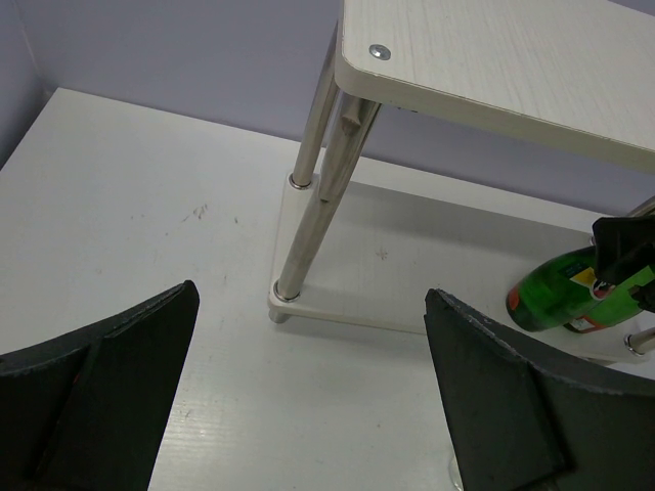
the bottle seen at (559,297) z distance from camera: 16.7 inches.
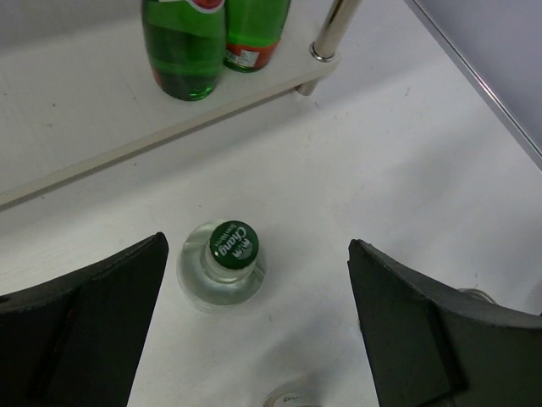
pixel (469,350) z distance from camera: 2.3 inches.
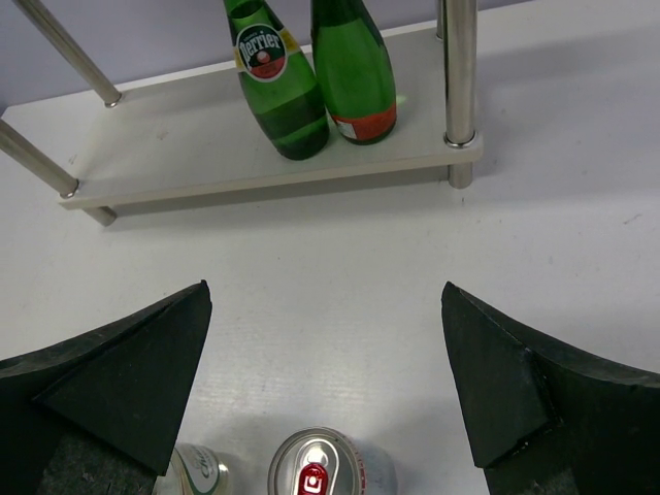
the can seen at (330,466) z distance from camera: 8.2 inches.
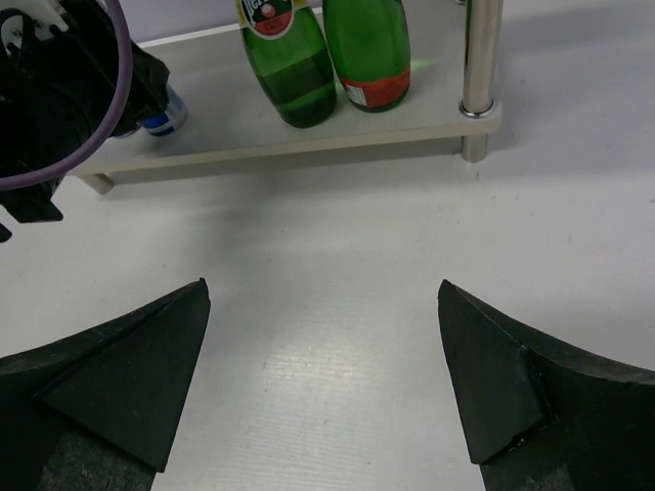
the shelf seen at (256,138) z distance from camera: 15.8 inches.
